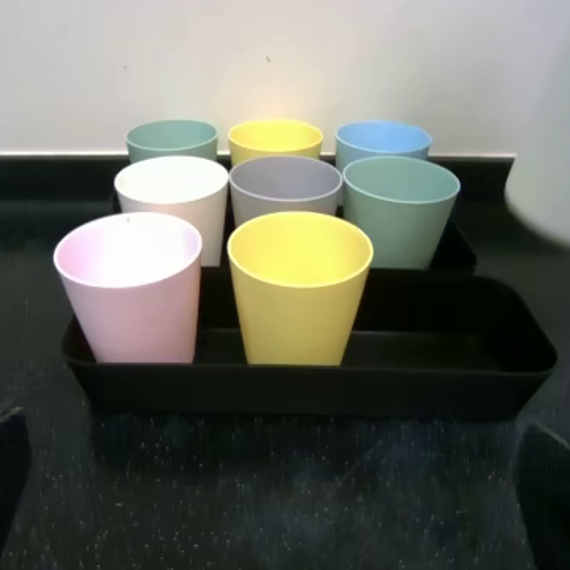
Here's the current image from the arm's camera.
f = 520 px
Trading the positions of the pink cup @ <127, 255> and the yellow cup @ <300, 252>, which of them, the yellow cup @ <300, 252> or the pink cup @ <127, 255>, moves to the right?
the pink cup
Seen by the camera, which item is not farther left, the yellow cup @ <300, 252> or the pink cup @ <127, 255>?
the yellow cup
